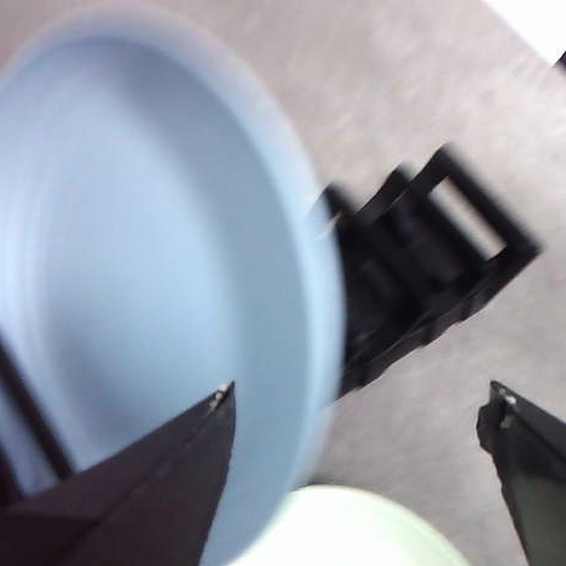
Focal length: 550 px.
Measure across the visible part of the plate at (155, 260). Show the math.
Physical span ≈ 18.3 cm
Edge pixels: (36, 40), (291, 488)
Span in pixels = √((291 - 36)² + (488 - 40)²) = 515 px
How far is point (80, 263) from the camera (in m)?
0.24
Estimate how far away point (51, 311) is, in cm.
25.4
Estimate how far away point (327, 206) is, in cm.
37.6
